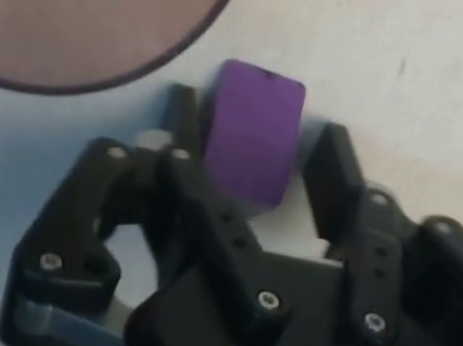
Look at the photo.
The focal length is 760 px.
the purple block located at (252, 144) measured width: 0.03 m
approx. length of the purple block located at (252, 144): 0.04 m
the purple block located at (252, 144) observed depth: 0.23 m
